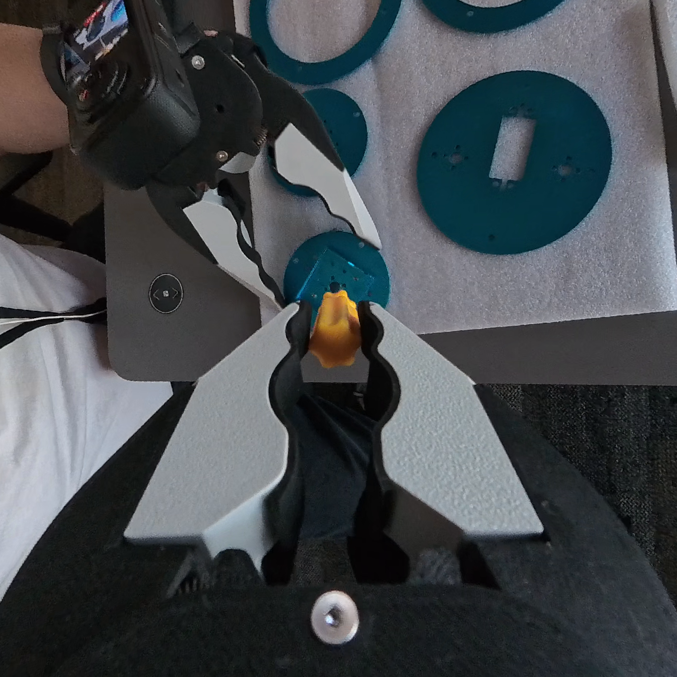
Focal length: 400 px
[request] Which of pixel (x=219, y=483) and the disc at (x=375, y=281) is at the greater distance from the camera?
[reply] the disc at (x=375, y=281)
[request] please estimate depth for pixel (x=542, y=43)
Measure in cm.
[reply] 26.1 cm
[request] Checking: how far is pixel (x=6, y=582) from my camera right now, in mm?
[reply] 298 mm
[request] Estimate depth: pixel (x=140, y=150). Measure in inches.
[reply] 5.6 in
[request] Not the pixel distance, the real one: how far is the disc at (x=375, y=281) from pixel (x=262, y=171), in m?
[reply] 0.130 m
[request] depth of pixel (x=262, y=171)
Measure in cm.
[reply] 31.7 cm
